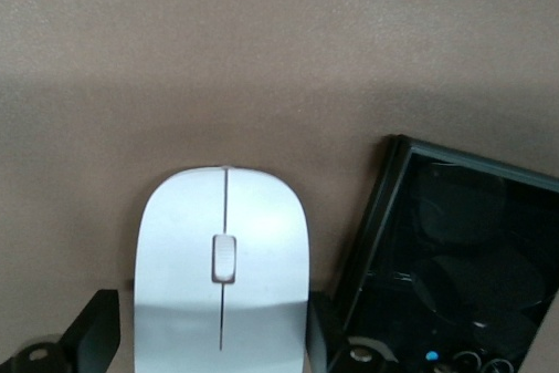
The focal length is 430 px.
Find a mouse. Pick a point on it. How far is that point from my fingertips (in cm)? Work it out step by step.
Where the fingertips would meet: pixel (211, 325), depth ≈ 16.4 cm
Mouse: pixel (221, 260), depth ≈ 13.9 cm
Ahead = object depth - fingertip depth = 13.9 - 16.4 = -2.5 cm
Right of the fingertips ≈ 0.5 cm
Down from the fingertips ≈ -3.1 cm
Total distance = √(ahead² + right² + down²) = √((-2.5)² + 0.5² + (-3.1)²) = 4.0 cm
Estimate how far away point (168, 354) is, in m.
0.14
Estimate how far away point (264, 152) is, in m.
0.15
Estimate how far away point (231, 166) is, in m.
0.15
